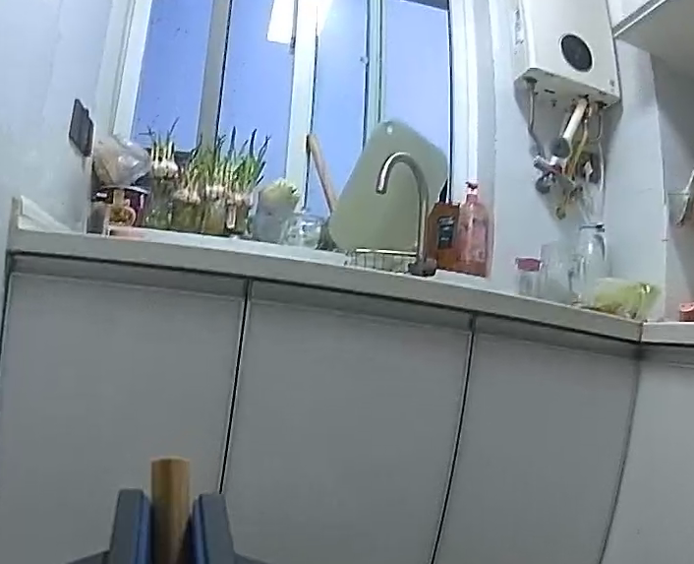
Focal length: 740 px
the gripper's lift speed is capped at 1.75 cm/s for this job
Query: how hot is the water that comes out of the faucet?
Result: i can't tell the water's temperature from a photo.
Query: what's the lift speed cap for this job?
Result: 1.75 cm/s
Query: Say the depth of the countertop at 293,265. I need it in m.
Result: ~0.97 m.
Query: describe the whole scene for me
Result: it's a kitchen seen from a low angle, with pale cabinets under a light countertop and a window behind it. along the counter there are sprouting green plants, a curved faucet, a pale green board, some bottles and glass containers, and a white boiler-like unit with pipes hangs on the wall to the right. at the bottom, a gripper is holding a wooden stick-like object.
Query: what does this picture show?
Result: a kitchen counter by a window with a faucet, sprouting plants and bottles on it, seen from behind a gripper holding a wooden stick-like piece.
